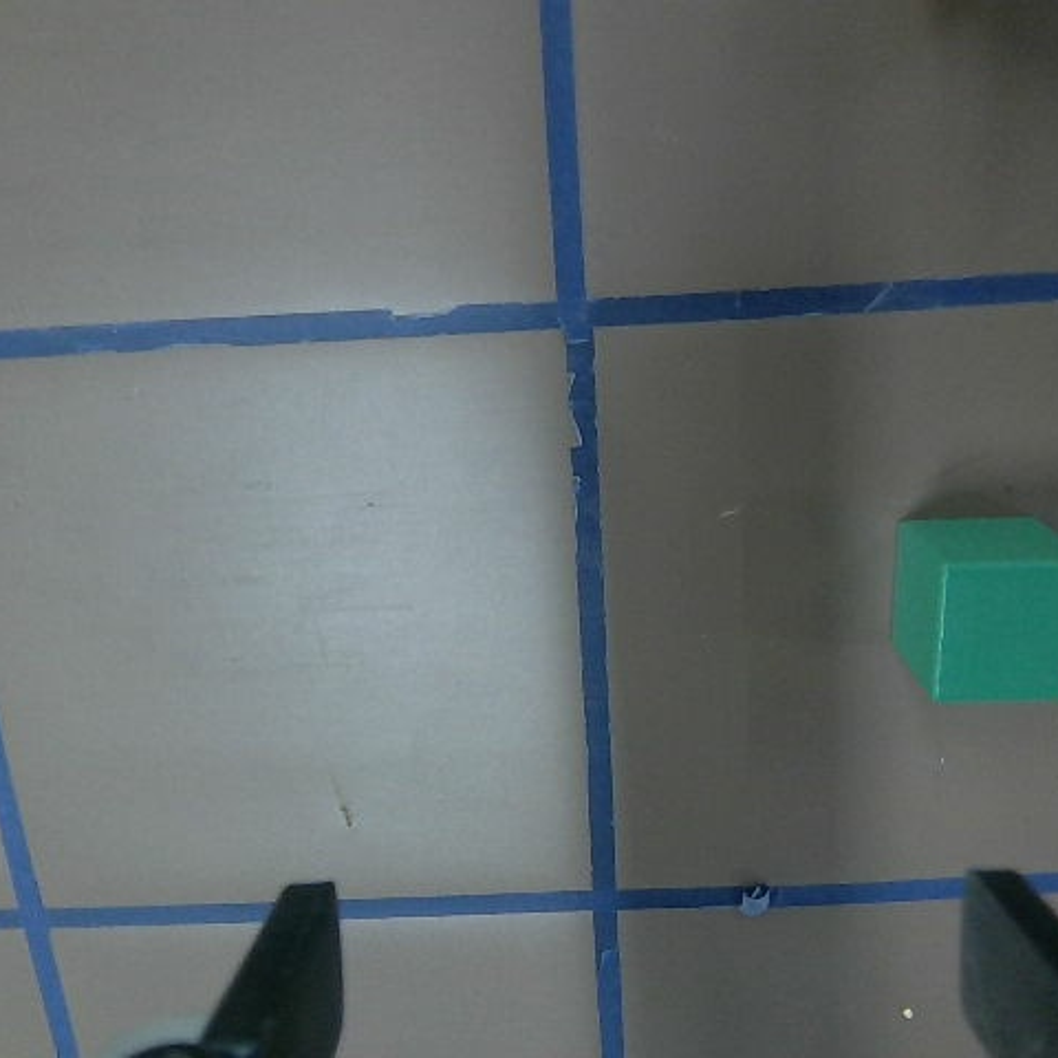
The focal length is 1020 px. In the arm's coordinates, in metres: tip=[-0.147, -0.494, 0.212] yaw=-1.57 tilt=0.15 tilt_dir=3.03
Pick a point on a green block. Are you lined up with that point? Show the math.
Green block: pixel (990, 627)
Going straight down, the gripper lands at: (611, 531)
Offset right in the picture ≈ 0.122 m
Offset up in the picture ≈ -0.021 m
Picture right, in the arm's axes = (cos(yaw), sin(yaw)) = (cos(-1.57), sin(-1.57)) = (0.001, -1.000)
Picture up, in the arm's axes = (-sin(yaw), cos(yaw)) = (1.000, 0.001)
Move = offset right × picture right + offset up × picture up = 0.122 × (0.001, -1.000) + (-0.021) × (1.000, 0.001) = (-0.021, -0.122) m
Target = tip + move = (-0.147, -0.494) + (-0.021, -0.122) = (-0.168, -0.616) m
Distance to move = √((-0.021)² + (-0.122)²) = 0.124 m
Lined up (within 0.02 m)? 0.124 ≥ 0.02, so no
